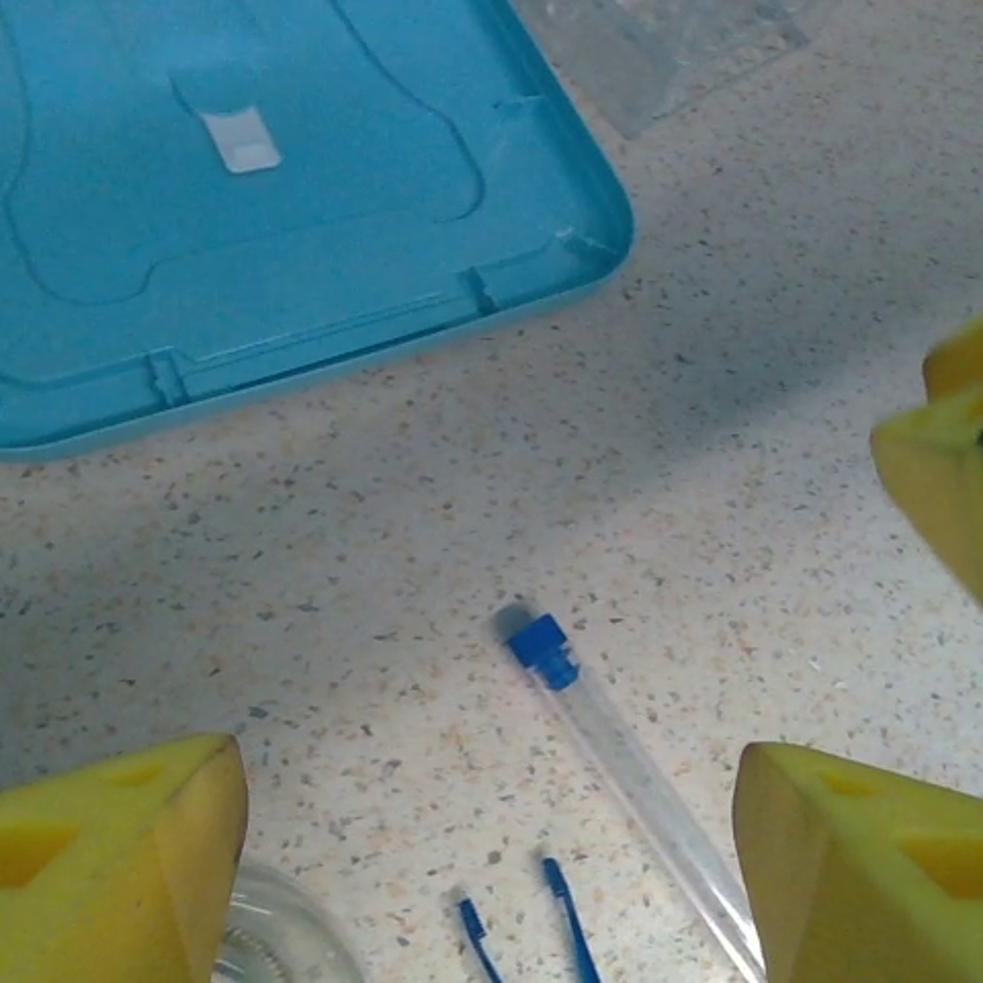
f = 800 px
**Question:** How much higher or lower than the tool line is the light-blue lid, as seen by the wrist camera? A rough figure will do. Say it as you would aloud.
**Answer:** four centimetres up

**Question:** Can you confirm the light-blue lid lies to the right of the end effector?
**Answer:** no

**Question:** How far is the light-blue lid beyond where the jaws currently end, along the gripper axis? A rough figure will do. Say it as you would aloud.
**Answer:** nineteen centimetres

